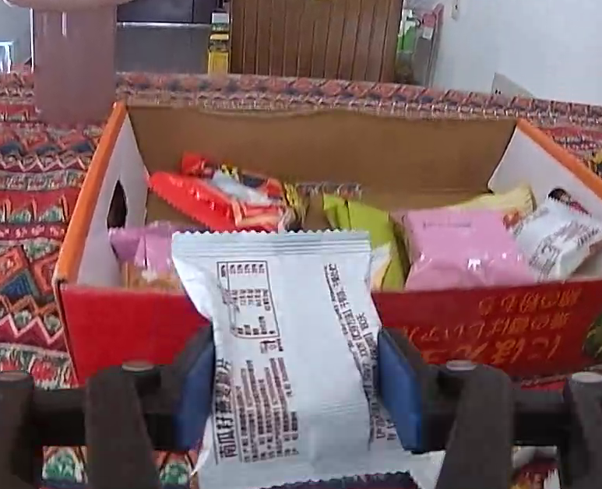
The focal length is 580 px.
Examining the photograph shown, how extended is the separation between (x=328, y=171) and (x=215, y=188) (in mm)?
164

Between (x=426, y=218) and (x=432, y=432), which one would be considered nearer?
(x=432, y=432)

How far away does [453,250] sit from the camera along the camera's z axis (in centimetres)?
31.9

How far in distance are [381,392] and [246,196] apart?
0.198 m

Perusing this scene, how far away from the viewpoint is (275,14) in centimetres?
121.0

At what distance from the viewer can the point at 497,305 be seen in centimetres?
25.5

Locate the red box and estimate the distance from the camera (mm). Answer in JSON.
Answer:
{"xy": [154, 333], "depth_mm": 234}

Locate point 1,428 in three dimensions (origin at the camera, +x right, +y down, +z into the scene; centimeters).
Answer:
(-4.6, 2.9, 7.8)

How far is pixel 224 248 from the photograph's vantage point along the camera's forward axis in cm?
17.6

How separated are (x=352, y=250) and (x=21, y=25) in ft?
11.066

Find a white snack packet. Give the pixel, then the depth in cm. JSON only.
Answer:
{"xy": [290, 357], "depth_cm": 15.3}

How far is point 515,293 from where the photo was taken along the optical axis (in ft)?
0.831

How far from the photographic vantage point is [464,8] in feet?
6.054

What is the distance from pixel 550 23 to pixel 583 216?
47.99 inches

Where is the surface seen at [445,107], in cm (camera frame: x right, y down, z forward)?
(18.5, -17.3, 71.2)

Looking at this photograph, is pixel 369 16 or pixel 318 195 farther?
pixel 369 16

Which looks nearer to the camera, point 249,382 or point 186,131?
point 249,382

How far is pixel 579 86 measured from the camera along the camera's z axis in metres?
1.241

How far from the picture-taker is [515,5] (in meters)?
1.509
